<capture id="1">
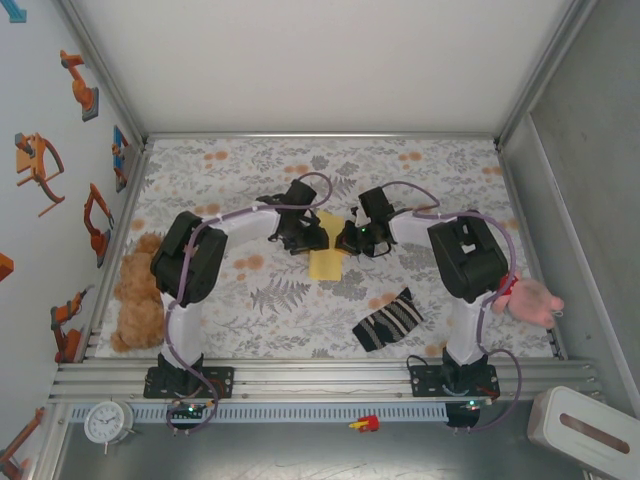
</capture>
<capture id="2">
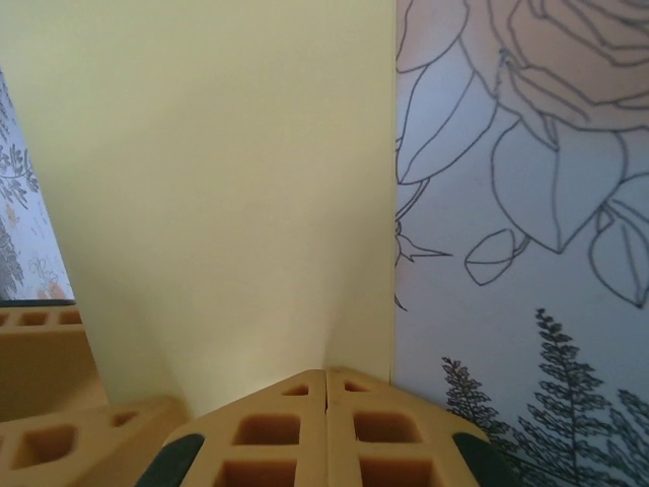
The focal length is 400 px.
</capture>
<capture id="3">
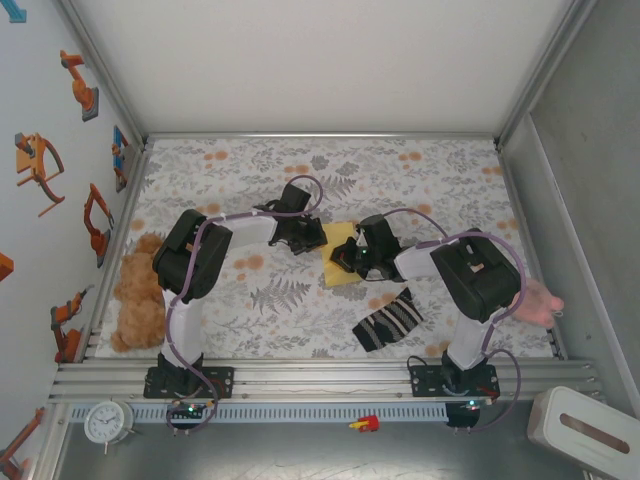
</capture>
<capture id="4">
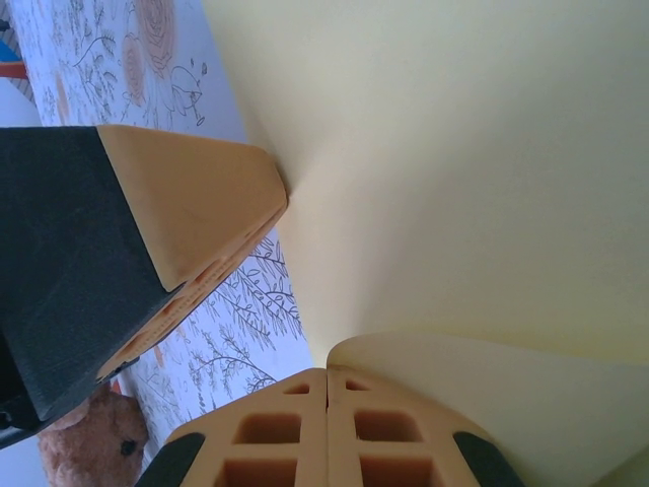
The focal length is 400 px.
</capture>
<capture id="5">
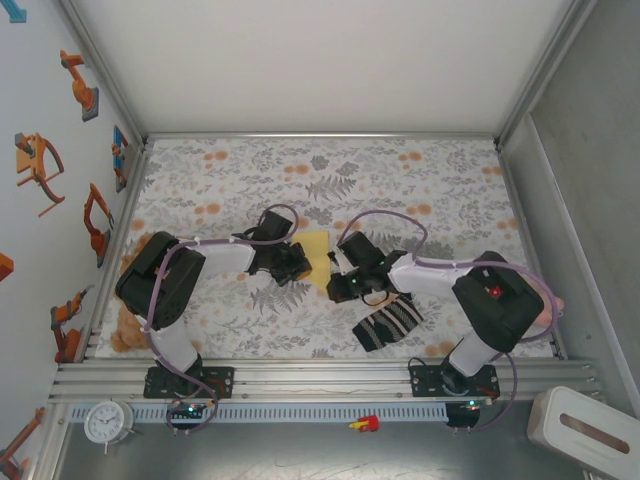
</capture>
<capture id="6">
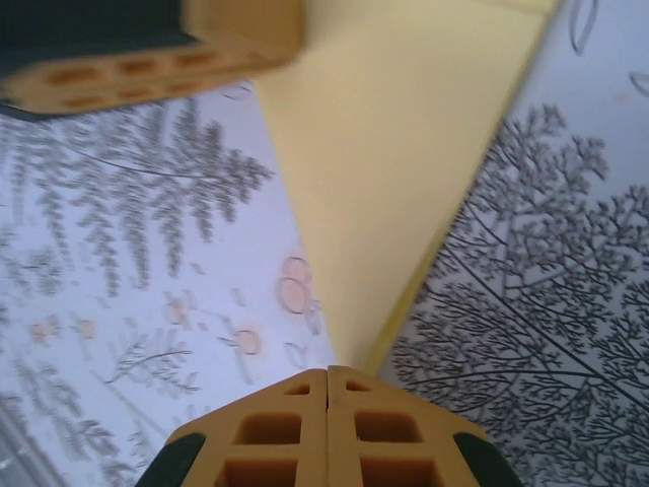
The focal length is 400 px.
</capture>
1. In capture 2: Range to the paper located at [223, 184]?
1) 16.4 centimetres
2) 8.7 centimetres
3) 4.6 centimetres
2
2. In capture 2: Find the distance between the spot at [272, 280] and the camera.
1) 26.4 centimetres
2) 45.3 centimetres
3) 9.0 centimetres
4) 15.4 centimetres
3
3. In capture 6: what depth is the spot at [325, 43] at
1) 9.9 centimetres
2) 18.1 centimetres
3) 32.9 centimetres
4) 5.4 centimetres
1
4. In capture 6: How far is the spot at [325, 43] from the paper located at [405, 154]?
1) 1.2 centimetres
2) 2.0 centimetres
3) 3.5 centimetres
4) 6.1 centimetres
3
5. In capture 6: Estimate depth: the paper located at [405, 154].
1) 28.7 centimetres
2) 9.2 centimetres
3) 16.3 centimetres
2
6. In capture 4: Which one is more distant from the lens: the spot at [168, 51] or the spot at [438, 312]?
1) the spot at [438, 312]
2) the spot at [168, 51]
2
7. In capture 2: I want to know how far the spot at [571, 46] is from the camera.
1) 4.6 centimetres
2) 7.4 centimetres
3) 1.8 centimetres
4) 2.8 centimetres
1
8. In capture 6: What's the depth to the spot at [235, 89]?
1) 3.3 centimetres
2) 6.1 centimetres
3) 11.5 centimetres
3
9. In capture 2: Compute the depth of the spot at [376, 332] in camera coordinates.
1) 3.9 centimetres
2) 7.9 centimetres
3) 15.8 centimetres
2
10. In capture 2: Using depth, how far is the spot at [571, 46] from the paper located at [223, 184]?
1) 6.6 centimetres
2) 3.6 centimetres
1
